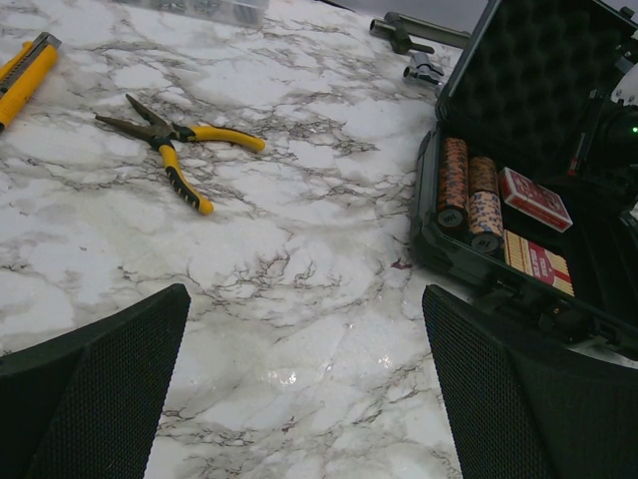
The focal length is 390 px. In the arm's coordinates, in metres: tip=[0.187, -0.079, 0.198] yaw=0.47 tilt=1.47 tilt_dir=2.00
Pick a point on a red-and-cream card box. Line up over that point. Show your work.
Red-and-cream card box: at (523, 195)
Where the gripper would land: (228, 398)
Offset right in the image: about 0.320 m
Offset up in the image: about 0.251 m
Image right, in the arm's axes = (cos(yaw), sin(yaw)) = (cos(0.47), sin(0.47)) = (0.892, 0.453)
Image up, in the arm's axes = (-sin(yaw), cos(yaw)) = (-0.453, 0.892)
Move = offset right * image right + offset up * image up = 0.320 * (0.892, 0.453) + 0.251 * (-0.453, 0.892) = (0.172, 0.369) m
New position = tip + move = (0.187, -0.079) + (0.172, 0.369) = (0.359, 0.290) m
Length of the move = sqrt(0.172^2 + 0.369^2) = 0.407 m
Lined up before the move (within 0.02 m)? 0.407 >= 0.02, so no
